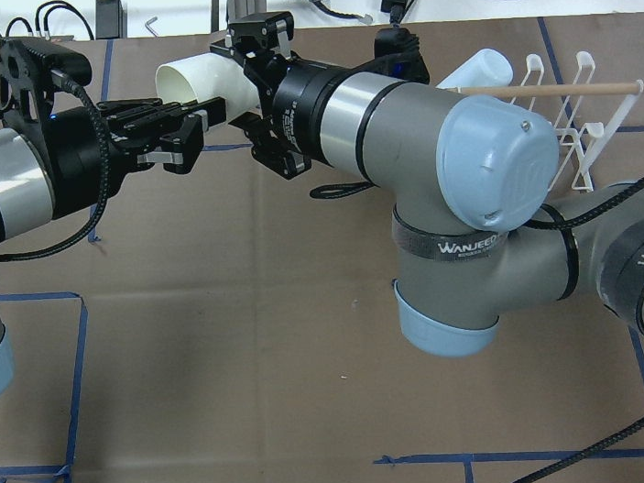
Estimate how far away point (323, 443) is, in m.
0.794
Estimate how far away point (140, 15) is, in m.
1.222
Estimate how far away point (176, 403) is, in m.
0.825
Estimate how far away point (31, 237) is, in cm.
94.2
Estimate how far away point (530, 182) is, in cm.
39.0
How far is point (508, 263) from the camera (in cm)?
45.0
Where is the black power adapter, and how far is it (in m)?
(111, 13), 1.217 m
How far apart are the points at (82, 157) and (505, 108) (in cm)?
28.7
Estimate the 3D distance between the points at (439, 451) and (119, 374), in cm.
41.6
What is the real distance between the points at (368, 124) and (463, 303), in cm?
14.3
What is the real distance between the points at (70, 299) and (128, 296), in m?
0.083
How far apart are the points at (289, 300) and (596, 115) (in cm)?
55.7
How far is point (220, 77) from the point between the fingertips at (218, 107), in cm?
2.6
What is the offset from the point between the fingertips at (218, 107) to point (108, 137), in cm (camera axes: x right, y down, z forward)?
-7.8, 5.1, -9.8
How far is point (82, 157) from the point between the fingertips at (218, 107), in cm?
16.0
